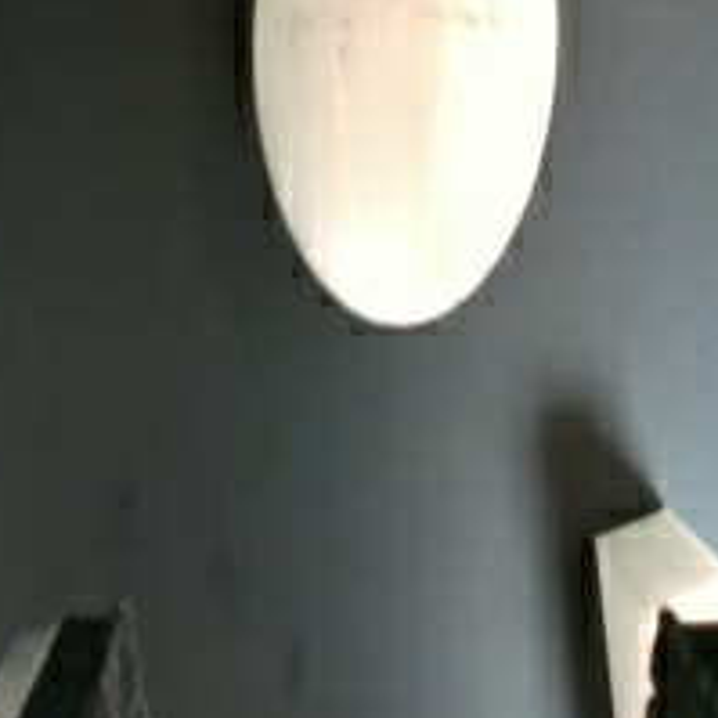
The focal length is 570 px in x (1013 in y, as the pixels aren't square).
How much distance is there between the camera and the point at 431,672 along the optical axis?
0.533ft

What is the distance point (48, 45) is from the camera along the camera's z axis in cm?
14.7

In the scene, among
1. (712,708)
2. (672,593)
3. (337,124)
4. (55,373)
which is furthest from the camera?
(55,373)

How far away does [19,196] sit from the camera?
0.150 metres

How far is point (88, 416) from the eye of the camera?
155 mm

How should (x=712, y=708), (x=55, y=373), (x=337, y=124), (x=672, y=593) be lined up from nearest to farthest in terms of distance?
(x=712, y=708)
(x=337, y=124)
(x=672, y=593)
(x=55, y=373)

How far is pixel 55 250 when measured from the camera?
0.151 meters

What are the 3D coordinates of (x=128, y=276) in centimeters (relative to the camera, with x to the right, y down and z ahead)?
(-6.2, -1.2, 15.2)

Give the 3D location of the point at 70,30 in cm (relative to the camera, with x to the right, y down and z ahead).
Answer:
(-7.4, -4.7, 14.7)

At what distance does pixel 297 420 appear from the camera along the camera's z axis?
156mm

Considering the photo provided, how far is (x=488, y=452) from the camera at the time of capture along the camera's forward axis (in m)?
0.158

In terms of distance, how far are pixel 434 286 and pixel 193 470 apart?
79 mm

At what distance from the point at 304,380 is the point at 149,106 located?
0.057m

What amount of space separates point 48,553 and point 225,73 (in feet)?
0.291

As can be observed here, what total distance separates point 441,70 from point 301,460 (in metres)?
0.082

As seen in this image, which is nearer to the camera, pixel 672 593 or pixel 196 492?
pixel 672 593

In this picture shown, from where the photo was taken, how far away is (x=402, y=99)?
9.5 cm

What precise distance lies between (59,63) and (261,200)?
55 mm

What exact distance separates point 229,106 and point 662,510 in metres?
0.134

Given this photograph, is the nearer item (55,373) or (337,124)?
(337,124)

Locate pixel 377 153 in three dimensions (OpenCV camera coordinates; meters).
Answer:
(0.003, -0.020, 0.099)

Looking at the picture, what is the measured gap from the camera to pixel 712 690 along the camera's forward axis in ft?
0.237

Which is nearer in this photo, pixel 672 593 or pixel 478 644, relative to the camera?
pixel 672 593
